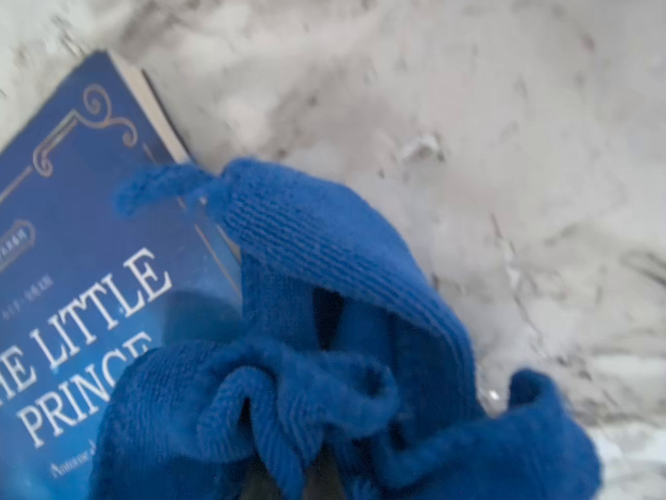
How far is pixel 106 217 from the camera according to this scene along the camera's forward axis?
0.320ft

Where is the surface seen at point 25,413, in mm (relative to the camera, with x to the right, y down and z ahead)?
(-113, 56, 113)

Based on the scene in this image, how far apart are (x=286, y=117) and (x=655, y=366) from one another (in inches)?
4.54

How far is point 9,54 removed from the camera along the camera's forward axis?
99 millimetres

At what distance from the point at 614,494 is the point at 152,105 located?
0.169 m

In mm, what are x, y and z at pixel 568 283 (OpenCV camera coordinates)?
(61, 8, 102)

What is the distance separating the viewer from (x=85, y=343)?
10.4 cm

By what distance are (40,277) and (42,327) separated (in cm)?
1.7

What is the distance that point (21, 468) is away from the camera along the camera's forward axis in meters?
0.120

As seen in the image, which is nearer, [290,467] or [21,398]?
[290,467]

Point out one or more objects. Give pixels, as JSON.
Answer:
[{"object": "crumpled blue cloth", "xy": [320, 371]}]

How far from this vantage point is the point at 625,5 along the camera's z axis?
91 millimetres

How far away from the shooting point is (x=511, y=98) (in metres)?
0.095

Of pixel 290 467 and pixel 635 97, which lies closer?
pixel 290 467

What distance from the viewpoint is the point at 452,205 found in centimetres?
10.0

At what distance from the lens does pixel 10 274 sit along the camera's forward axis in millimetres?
104

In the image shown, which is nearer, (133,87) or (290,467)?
(290,467)

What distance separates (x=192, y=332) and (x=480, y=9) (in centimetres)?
11.1
